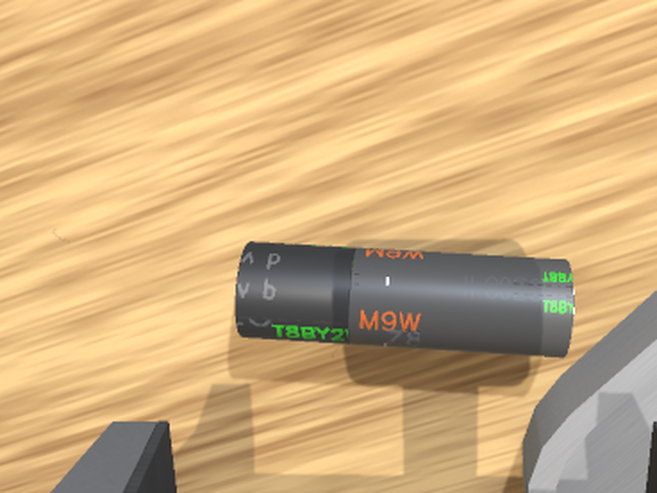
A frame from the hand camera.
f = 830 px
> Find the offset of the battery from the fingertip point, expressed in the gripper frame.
left: 0.1 centimeters, up: 0.5 centimeters and forward: 4.4 centimeters
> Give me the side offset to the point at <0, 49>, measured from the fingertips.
left: 8.9 centimeters
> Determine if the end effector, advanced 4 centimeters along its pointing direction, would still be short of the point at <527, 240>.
yes
